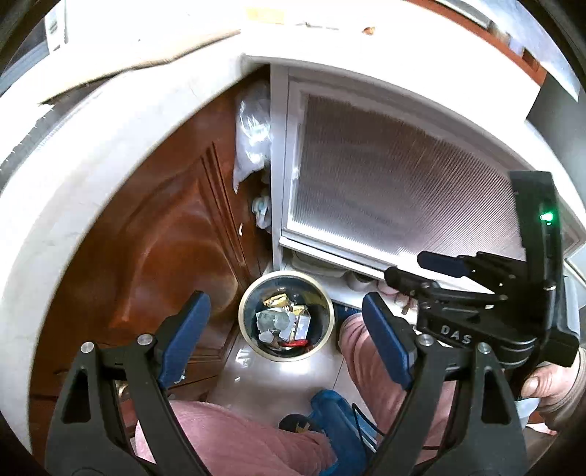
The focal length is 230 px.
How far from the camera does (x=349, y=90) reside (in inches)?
7.54

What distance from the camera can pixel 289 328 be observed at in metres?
0.72

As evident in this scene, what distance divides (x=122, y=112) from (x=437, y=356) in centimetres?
22.1

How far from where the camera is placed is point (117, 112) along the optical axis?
0.361 feet

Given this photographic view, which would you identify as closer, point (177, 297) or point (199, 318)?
point (199, 318)

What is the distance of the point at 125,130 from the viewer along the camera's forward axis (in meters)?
0.11

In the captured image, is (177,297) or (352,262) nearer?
(177,297)

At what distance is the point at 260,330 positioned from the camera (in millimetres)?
723

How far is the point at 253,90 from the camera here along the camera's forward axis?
0.23m

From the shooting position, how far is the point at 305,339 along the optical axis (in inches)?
28.45

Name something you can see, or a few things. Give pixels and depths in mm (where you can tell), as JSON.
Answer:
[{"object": "brown wooden cabinet door", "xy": [146, 238]}, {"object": "round trash bin", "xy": [240, 314]}, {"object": "white-framed ribbed panel door", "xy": [385, 175]}, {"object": "red scrap", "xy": [296, 343], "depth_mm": 719}]

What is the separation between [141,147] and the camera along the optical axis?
0.14 metres

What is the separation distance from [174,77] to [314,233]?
0.37 m

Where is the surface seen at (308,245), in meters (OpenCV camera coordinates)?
(0.041, 0.023, 0.463)

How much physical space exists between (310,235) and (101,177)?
0.38 meters

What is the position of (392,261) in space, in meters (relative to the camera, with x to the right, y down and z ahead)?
(0.215, 0.057, 0.432)

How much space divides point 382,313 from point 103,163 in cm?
18.7

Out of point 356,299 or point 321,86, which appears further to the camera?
point 356,299
